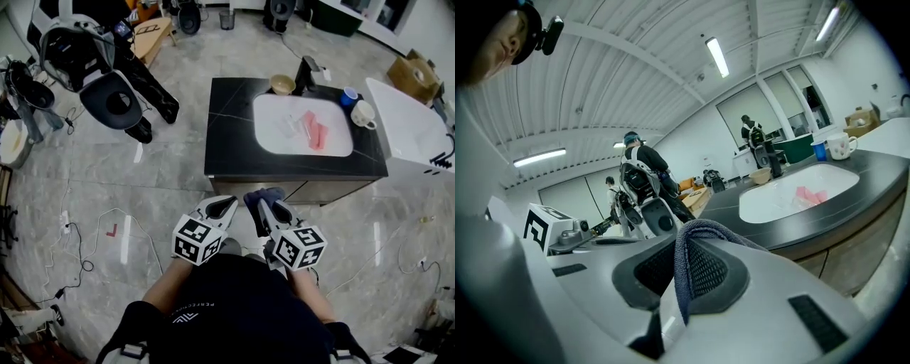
Query: For pixel 694,139 and the cloth located at 684,238, whose distance to the camera is larger? Reply in plain English.
Result: Pixel 694,139 is the farther one.
Query: For pixel 655,100 and pixel 697,202, whose distance to the camera is larger? Reply in plain English.
Result: Pixel 655,100 is the farther one.
Query: For pixel 695,194 and pixel 744,175, whose distance to the camera is larger? Reply in plain English.
Result: Pixel 744,175 is the farther one.
Query: For pixel 632,87 and pixel 663,248, whose distance to the camera is larger? Reply in plain English.
Result: Pixel 632,87 is the farther one.
